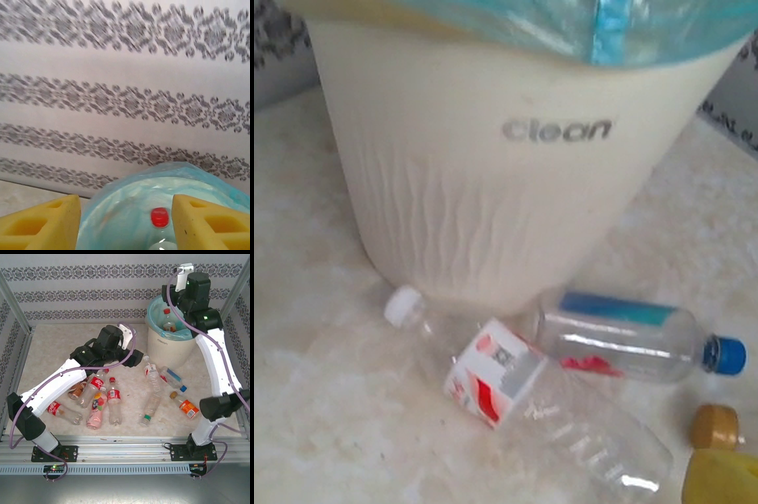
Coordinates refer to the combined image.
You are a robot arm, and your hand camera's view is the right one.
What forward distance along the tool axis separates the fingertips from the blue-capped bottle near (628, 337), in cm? The approach-axis offset between the TCP and the blue-capped bottle near (628, 337) is 26 centimeters.
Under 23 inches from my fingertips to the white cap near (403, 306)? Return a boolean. true
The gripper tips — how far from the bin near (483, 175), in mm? From the end effector fingertips to the bin near (483, 175) it is 192 millimeters.
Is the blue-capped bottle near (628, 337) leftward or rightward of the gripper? Horizontally, the blue-capped bottle near (628, 337) is offset from the gripper to the right.
